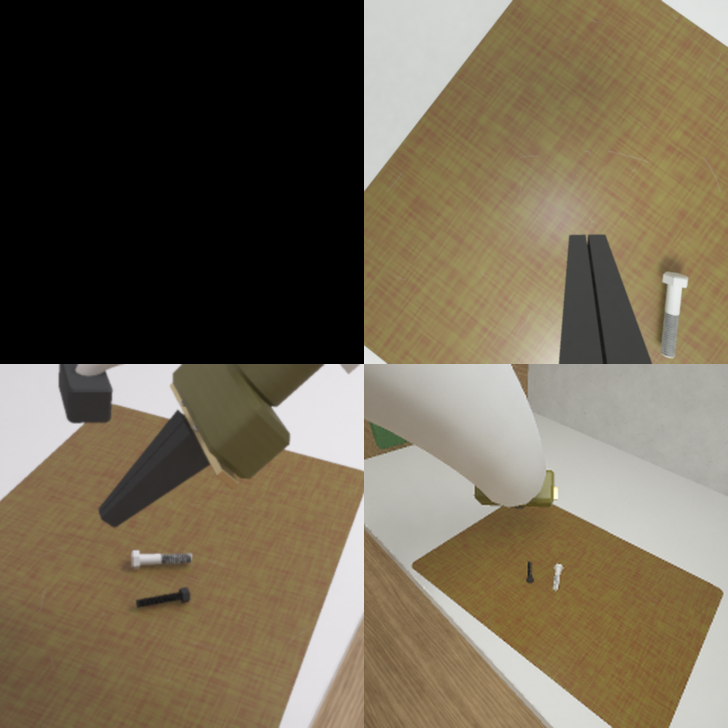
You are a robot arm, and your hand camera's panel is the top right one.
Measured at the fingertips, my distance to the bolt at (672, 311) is 148 millimeters.
